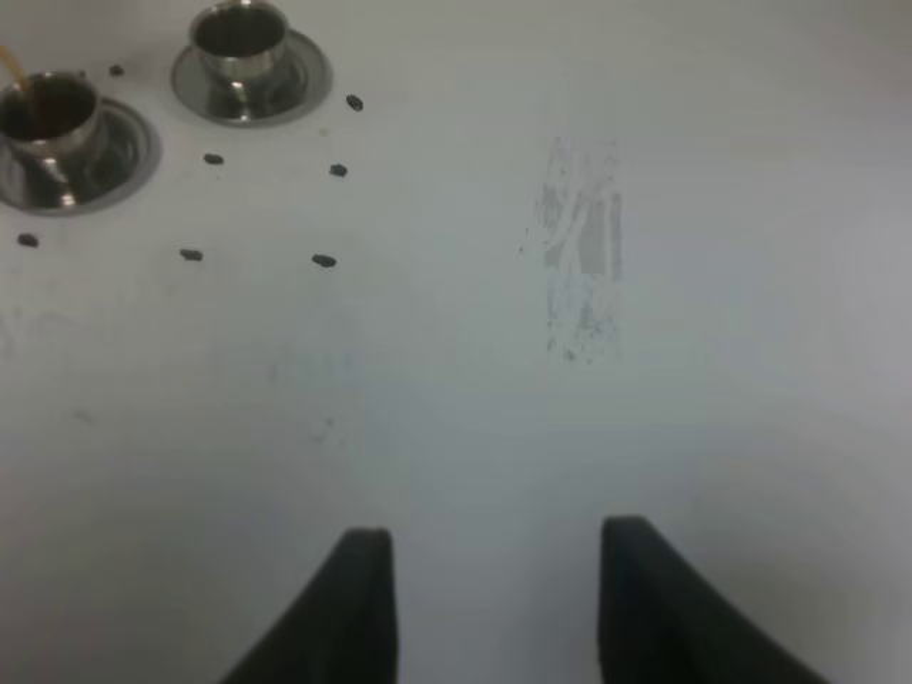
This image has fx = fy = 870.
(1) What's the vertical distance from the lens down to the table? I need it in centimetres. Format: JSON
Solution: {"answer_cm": 35.4}
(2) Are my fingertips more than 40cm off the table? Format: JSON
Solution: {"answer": false}
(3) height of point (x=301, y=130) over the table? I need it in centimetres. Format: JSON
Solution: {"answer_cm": 0.0}
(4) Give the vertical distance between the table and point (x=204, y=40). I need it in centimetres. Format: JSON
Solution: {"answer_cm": 2.9}
